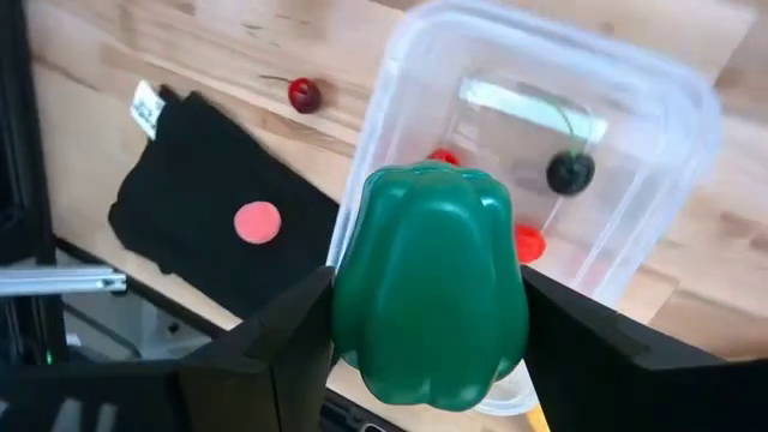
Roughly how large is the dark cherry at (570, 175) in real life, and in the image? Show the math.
Actual span ≈ 2.4 cm
Endpoints: (570, 151), (570, 196)
Span in pixels = 196 − 151 = 45 px
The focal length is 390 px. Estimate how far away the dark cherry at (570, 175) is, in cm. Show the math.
Depth = focal length × actual span / span in pixels = 390 × 2.4 / 45 = 20.8 cm
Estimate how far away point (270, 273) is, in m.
0.318
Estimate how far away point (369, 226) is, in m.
0.083
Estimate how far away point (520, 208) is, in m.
0.245
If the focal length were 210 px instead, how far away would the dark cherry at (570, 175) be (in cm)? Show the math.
Depth = focal length × actual span / span in pixels = 210 × 2.4 / 45 = 11.2 cm
